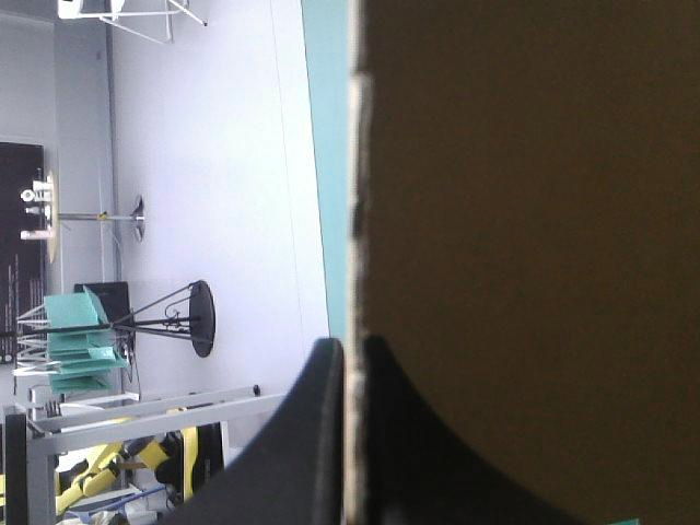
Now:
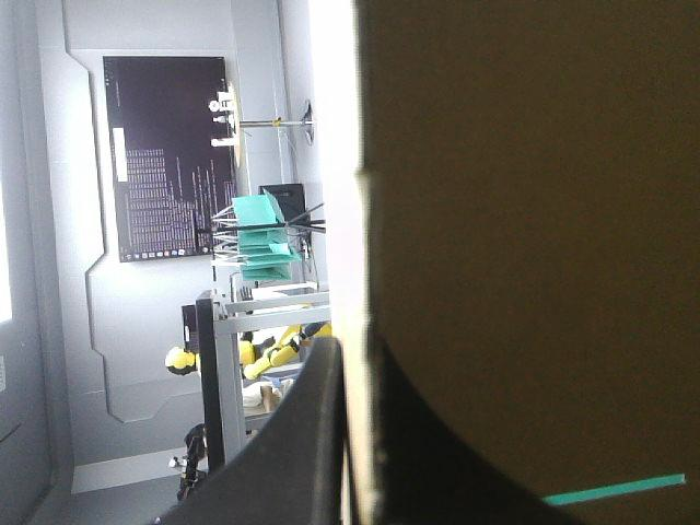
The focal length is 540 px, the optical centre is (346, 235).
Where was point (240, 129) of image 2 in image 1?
[57, 221]
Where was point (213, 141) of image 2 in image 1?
[23, 233]
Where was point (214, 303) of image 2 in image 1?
[27, 419]
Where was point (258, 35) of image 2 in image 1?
[86, 126]
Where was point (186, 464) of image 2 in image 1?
out of view
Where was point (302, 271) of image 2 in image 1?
[121, 380]
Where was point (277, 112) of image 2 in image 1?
[101, 206]
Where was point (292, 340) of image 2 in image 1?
[111, 462]
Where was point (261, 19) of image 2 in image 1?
[91, 111]
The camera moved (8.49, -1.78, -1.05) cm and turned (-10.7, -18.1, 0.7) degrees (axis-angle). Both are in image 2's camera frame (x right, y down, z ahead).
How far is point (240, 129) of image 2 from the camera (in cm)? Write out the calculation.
Same point in image 1: (57, 221)
Lens distortion: small
Without the rotation = (57, 221) rotated by (10.7, 18.1, -0.7) degrees = (246, 127)
Disparity in x = 246 − 240 = 6 px, too small to triangulate
Depth ≈ 540.2 cm
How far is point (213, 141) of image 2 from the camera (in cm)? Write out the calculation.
Same point in image 1: (23, 233)
Lens distortion: small
Without the rotation = (23, 233) rotated by (10.7, 18.1, -0.7) degrees = (220, 139)
Disparity in x = 220 − 213 = 7 px, too small to triangulate
Depth ≈ 545.0 cm
